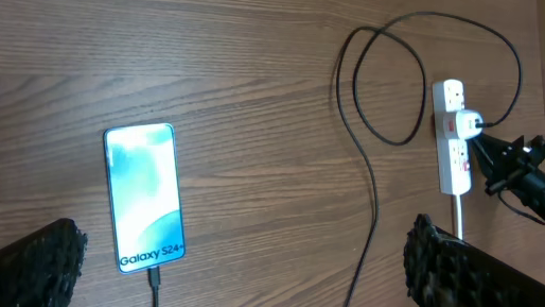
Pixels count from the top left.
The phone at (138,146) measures 7.3 centimeters across.
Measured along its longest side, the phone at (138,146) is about 15.8 centimeters.
